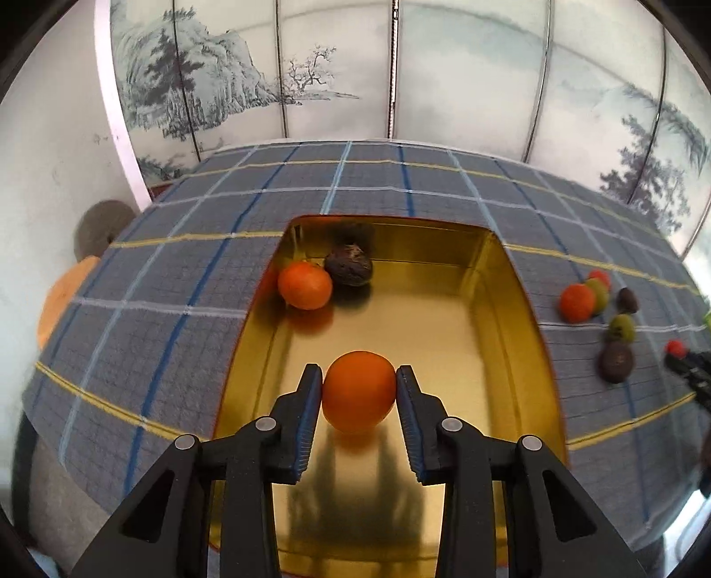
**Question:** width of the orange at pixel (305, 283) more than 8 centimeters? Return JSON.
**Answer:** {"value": false}

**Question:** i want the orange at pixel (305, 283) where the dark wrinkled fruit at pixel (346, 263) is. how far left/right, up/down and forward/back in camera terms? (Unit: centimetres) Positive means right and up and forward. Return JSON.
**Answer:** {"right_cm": 2.8, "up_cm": 1.7, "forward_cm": 2.2}

